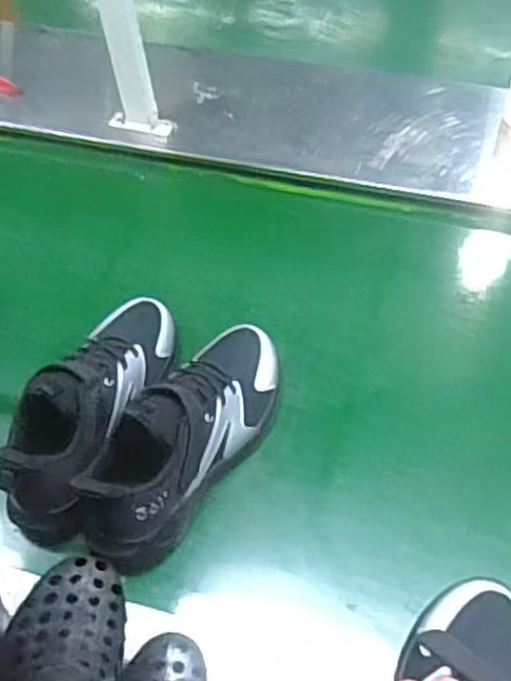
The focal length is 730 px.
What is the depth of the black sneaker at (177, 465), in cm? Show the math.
Edge pixels: (266, 332), (91, 552)
Actual size parallel to the image plane ~ 26.2 cm
Size in the image = sqrt((266 - 91)**2 + (552 - 332)**2) = 281 px
Depth = focal length * actual size / size in the image = 730 * 26.2 / 281 = 68.1 cm
